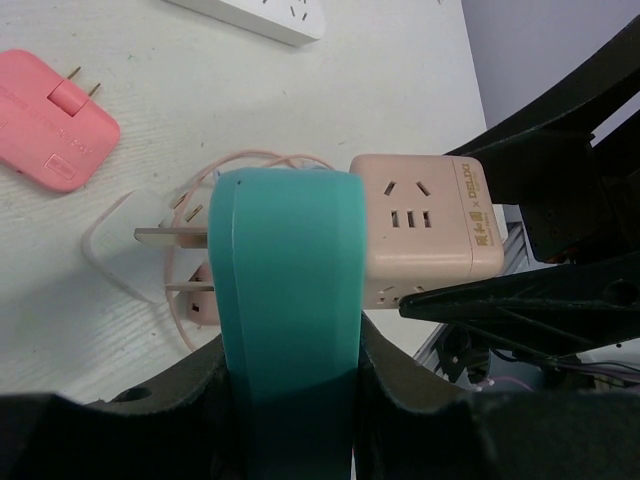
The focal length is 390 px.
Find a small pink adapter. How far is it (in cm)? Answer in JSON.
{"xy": [56, 135], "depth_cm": 20.8}
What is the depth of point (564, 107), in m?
0.160
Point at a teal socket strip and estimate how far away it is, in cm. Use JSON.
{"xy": [287, 229], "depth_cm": 8.5}
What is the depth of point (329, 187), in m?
0.088
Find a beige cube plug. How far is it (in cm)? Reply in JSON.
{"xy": [432, 225], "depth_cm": 14.9}
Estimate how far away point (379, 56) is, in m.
0.457
